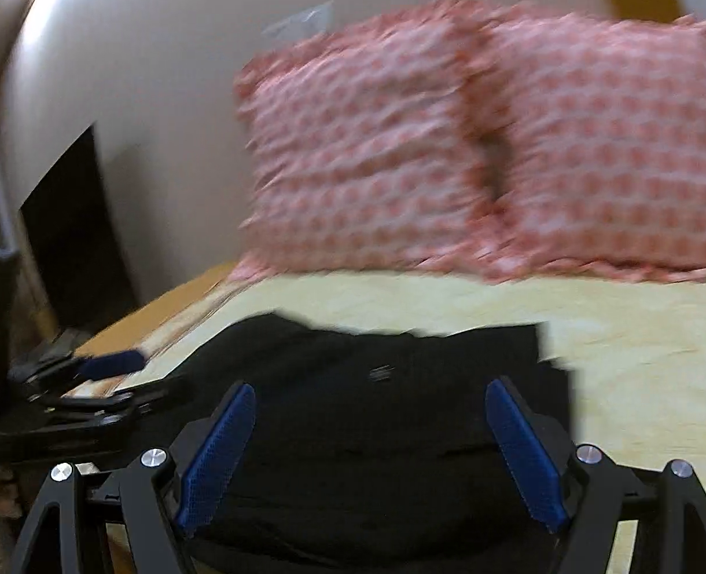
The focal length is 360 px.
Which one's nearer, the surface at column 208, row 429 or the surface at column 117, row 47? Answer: surface at column 208, row 429
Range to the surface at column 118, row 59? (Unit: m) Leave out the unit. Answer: 0.808
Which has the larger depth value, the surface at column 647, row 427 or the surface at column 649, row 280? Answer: surface at column 649, row 280
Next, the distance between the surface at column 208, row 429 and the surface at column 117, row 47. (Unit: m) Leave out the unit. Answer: 1.332
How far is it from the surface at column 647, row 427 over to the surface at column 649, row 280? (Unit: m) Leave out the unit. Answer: 0.257
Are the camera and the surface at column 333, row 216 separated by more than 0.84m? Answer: No
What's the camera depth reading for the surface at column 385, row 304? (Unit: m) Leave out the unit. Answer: 0.428
